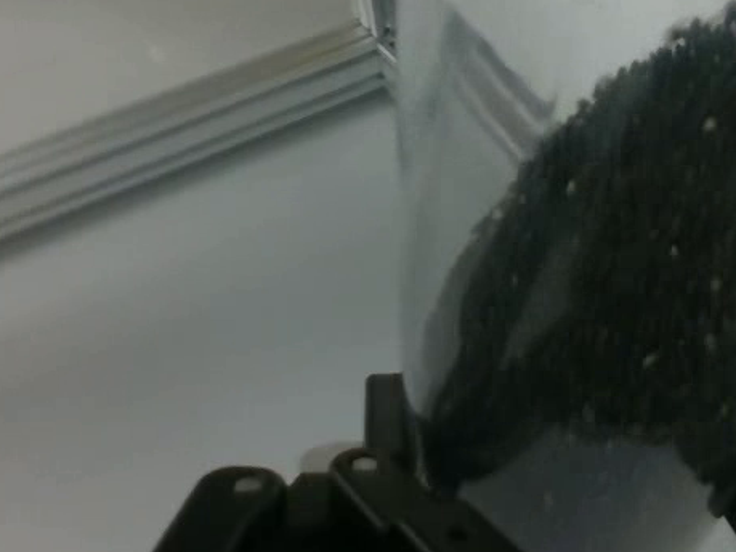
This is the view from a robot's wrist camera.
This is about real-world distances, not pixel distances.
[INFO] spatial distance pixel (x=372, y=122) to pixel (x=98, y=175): 10.8 inches
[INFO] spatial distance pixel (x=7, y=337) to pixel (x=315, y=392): 11.0 inches
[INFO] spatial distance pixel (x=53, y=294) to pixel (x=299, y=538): 30.7 inches
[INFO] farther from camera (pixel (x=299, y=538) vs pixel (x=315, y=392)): pixel (x=315, y=392)
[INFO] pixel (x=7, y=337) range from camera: 32.9 inches
